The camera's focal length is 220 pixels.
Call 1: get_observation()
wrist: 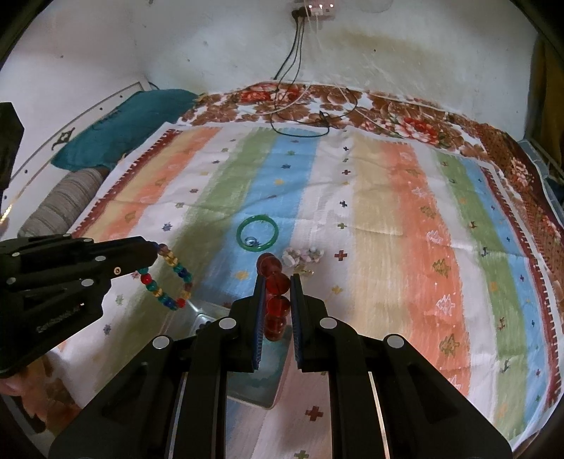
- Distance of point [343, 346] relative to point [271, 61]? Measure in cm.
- 102.4 cm.
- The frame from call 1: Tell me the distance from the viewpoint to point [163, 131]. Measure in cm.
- 71.6 cm.
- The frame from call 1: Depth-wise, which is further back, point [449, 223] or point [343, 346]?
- Point [449, 223].
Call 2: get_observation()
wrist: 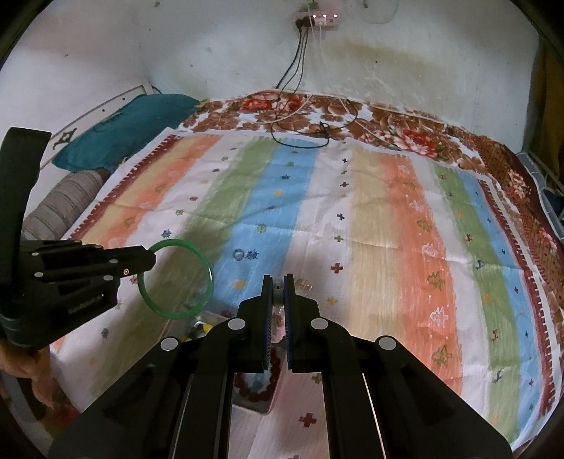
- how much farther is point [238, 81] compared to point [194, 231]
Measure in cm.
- 43.2 cm.
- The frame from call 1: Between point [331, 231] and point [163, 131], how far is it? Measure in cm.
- 77.5 cm.
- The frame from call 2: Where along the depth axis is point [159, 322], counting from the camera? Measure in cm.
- 26.6 cm.
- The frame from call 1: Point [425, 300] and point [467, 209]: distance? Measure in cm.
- 30.7 cm.
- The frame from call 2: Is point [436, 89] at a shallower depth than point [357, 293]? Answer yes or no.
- No.
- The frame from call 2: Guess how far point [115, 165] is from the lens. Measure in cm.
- 56.1 cm.
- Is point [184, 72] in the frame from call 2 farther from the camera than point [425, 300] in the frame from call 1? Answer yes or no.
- Yes.
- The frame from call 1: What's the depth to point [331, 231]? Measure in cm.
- 35.9 cm.
